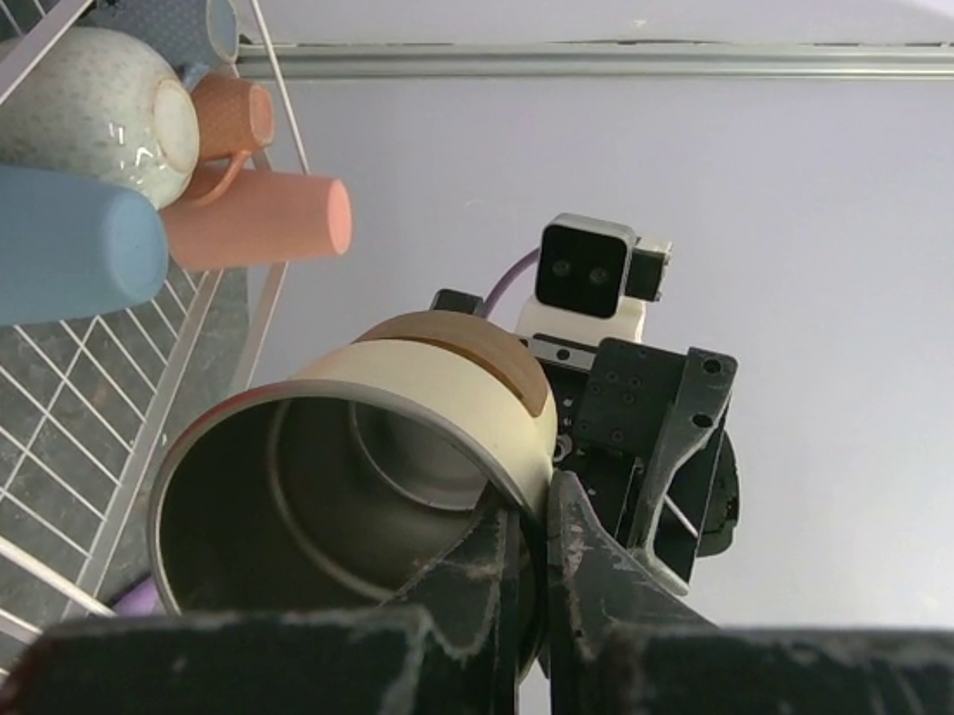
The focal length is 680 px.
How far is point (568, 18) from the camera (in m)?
0.71
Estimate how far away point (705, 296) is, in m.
0.82
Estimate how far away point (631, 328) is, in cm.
32.5
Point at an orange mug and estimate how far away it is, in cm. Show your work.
Pixel: (232, 106)
Opposite edges: (225, 190), (236, 78)
Size in pixels = √((236 - 225)² + (190 - 78)²) = 113 px
Real size ≈ 7.8 cm
Depth = focal length × real size / size in pixels = 680 × 7.8 / 113 = 46.9 cm
